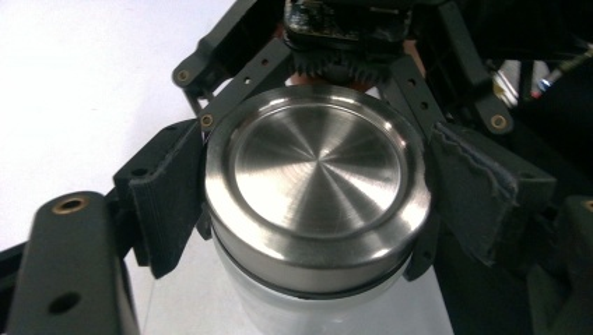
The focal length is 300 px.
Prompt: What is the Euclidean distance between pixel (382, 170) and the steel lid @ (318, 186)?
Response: Approx. 20 mm.

